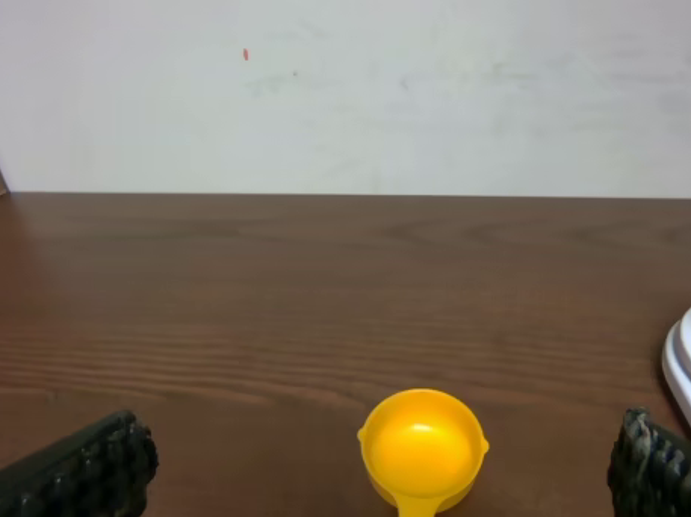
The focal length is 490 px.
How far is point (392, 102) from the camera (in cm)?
55.4
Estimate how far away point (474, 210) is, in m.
0.568
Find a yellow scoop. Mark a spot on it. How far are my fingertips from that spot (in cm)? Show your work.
Where the fingertips would meet: at (383, 446), depth ≈ 9.5 cm
Yellow scoop: at (419, 436), depth ≈ 28.9 cm
Forward = object depth − fingertip depth = 28.9 − 9.5 = 19.4 cm
Right of the fingertips ≈ 1.9 cm
Down from the fingertips ≈ 6.2 cm
Straight-line distance = √(forward² + right² + down²) = √(19.4² + 1.9² + 6.2²) = 20.5 cm
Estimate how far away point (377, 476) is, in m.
0.261
